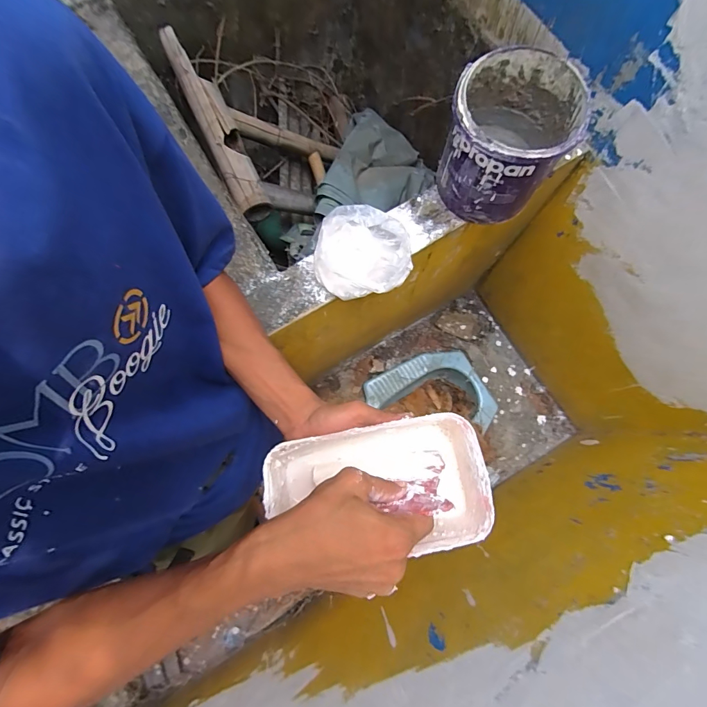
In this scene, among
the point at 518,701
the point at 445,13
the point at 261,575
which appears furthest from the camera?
the point at 445,13

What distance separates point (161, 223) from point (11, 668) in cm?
31.7

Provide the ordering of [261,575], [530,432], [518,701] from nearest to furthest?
[261,575] → [518,701] → [530,432]

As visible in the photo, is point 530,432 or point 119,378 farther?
point 530,432

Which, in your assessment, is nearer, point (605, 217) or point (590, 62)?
point (590, 62)

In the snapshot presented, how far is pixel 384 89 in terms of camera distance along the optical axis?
4.031ft

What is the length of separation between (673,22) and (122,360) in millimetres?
797

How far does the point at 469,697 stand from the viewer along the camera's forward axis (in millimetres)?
564

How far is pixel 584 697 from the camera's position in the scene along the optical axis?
0.468 metres

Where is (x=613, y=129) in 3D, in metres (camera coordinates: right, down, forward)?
(0.454, -0.390, 0.677)

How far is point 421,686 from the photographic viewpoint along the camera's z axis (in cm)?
62.9

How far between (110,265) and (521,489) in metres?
1.193

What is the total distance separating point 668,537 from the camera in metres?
0.630

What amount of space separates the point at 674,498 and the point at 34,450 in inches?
37.08

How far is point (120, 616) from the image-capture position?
274 millimetres

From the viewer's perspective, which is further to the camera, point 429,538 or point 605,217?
point 605,217

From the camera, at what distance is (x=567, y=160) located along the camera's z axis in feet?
2.434

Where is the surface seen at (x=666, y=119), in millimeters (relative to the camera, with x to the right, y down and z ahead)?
(481, -359, 596)

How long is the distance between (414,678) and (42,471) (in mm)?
700

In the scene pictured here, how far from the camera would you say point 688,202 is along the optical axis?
2.085 feet

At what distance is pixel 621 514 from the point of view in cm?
76.0

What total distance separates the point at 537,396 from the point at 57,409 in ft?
4.550

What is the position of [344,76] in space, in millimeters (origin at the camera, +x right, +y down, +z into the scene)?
(-32, -959, 1345)
